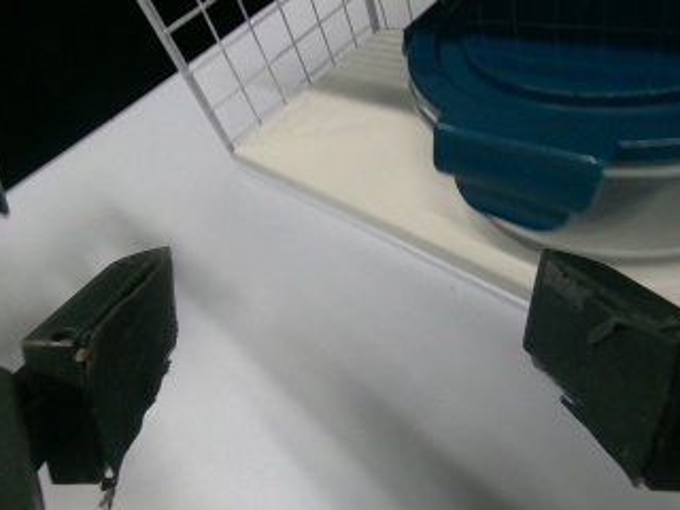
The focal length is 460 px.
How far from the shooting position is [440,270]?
21.3 centimetres

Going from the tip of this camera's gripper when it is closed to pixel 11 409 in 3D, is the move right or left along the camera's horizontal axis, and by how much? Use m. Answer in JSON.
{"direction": "left", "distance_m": 0.039}

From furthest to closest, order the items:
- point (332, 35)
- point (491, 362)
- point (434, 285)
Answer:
point (332, 35), point (434, 285), point (491, 362)

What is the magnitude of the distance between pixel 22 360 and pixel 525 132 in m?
0.28

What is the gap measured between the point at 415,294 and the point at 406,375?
3.9 cm

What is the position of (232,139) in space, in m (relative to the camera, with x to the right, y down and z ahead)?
(-0.081, -0.088, 0.344)

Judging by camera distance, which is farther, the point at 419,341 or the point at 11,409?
the point at 419,341

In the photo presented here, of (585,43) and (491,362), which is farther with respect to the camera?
(491,362)

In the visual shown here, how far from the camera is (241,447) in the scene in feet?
0.60

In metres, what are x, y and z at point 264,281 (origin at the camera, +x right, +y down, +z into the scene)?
(-0.040, 0.014, 0.241)

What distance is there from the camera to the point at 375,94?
0.30 metres

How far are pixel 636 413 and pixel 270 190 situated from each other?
0.807ft

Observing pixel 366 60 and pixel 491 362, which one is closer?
pixel 491 362

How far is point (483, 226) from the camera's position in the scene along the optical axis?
204 millimetres

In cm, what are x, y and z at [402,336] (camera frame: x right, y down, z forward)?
(2.6, 3.4, 19.7)

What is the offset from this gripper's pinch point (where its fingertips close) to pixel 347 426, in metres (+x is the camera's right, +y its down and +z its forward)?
(0.002, 0.059, 0.065)

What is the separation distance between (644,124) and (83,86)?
21.20 inches

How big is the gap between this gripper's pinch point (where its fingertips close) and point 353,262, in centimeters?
11.9

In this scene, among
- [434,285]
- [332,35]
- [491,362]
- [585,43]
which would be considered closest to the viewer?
[585,43]

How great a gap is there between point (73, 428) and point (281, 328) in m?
0.16

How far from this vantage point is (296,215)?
0.875 feet

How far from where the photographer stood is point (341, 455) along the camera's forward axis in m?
0.17

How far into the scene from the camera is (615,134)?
0.12m

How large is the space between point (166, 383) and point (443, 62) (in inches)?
7.23

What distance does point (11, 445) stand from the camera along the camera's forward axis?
0.153 ft

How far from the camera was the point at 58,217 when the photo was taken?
34.8 centimetres

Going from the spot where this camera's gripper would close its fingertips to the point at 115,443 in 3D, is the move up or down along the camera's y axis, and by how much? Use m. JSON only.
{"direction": "down", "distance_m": 0.021}
